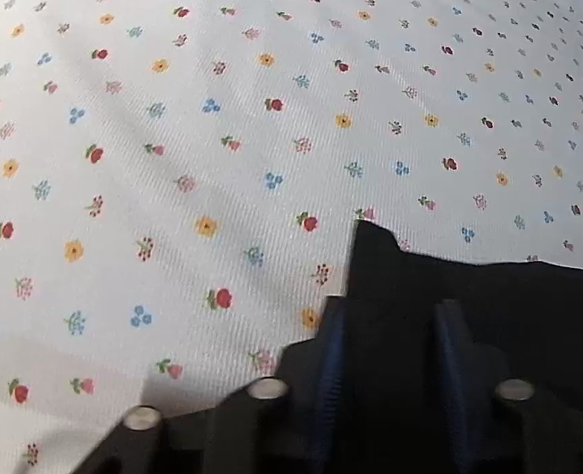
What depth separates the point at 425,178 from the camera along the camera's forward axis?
16.5 centimetres

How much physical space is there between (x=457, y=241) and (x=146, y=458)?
0.449ft

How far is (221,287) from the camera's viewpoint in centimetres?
12.9

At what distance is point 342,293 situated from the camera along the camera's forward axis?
0.136 m

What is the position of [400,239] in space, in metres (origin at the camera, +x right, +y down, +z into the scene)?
(0.040, 0.001, 0.150)

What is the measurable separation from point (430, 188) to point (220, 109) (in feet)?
0.298

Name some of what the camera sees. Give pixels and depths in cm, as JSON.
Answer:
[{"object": "white flowered sheet", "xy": [253, 51], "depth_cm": 16.8}, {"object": "black garment", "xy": [559, 323], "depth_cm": 12.9}]

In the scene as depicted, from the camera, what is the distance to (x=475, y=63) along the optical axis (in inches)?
8.11

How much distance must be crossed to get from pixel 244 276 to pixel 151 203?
4.0 cm

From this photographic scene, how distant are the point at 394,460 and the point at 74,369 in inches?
3.79

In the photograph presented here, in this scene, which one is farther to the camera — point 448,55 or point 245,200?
point 448,55

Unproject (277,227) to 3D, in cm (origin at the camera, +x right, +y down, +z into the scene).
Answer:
(-0.5, -0.3, 14.1)

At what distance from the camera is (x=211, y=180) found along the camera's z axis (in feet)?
0.466

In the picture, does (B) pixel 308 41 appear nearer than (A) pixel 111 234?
No

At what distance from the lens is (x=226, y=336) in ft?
0.403

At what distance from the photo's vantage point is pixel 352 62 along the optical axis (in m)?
0.181

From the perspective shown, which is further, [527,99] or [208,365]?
[527,99]

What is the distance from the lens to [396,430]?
0.108 m
